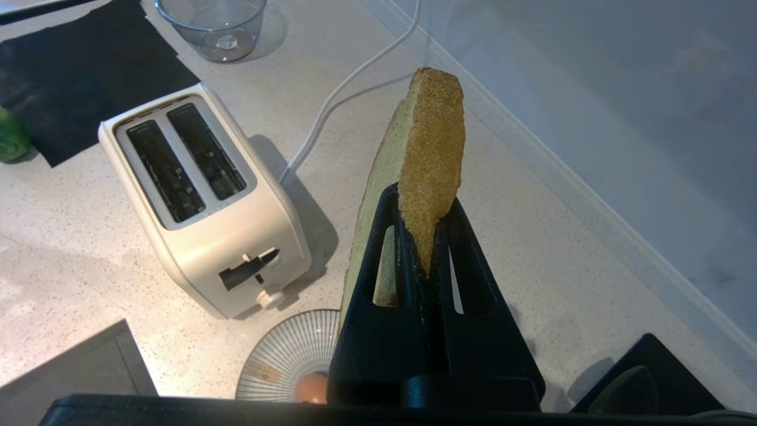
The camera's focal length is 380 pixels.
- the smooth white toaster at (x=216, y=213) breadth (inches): 4.8
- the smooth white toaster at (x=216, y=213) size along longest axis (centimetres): 25.9
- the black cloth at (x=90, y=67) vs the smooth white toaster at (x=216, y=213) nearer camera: smooth white toaster
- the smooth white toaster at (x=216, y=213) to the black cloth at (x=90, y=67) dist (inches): 20.0
